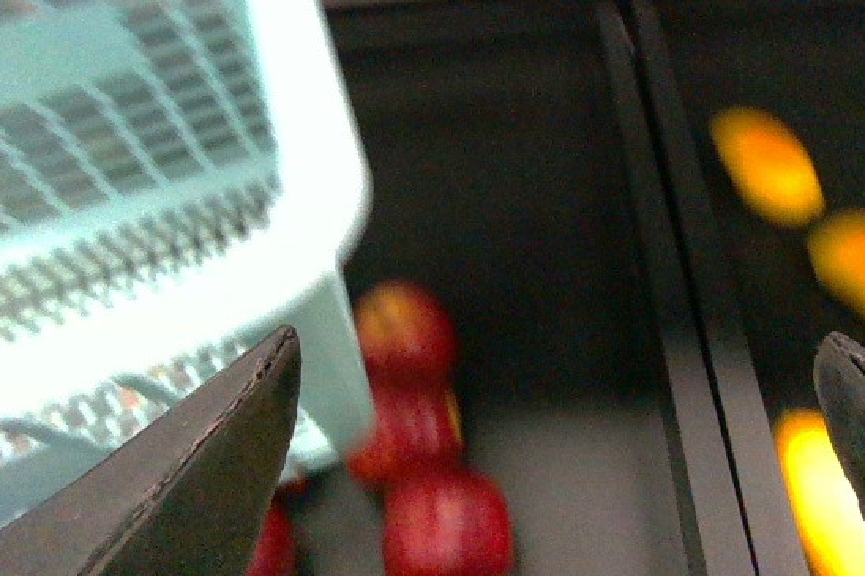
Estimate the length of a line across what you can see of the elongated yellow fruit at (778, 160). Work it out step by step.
Physical size ≈ 7.1 cm
Edge pixels: (733, 183), (803, 148)
Size in pixels = √((803 - 733)² + (183 - 148)²) = 78 px
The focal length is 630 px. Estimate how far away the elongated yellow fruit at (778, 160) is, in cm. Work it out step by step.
Distance = focal length × physical size / size in pixels = 630 × 7.1 / 78 = 57.3 cm
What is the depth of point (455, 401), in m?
0.470
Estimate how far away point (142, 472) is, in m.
0.067
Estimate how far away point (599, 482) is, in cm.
43.0
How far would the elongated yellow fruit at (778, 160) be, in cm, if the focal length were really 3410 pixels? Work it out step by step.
Distance = focal length × physical size / size in pixels = 3410 × 7.1 / 78 = 310.4 cm
